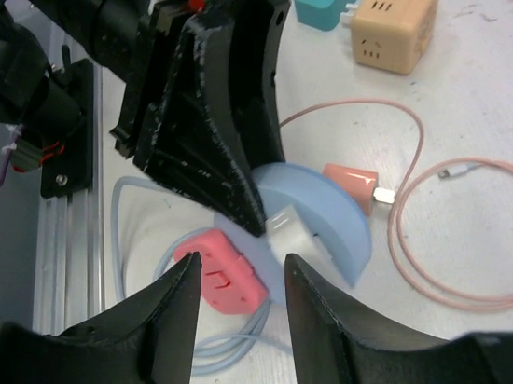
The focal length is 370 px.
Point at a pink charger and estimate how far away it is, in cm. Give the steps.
Location: (232, 289)
Edges: (193, 236), (251, 312)
Apparent span = sqrt((251 - 193)^2 + (312 - 236)^2) = 96 px
Physical span ≈ 6.6 cm
Distance from the camera = focal length * physical span / apparent span = 370 * 6.6 / 96 = 25.4 cm
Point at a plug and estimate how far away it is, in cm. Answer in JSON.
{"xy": [394, 19], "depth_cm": 30.4}
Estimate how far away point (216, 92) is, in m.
0.167
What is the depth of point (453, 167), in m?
0.301
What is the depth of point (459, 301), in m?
0.274
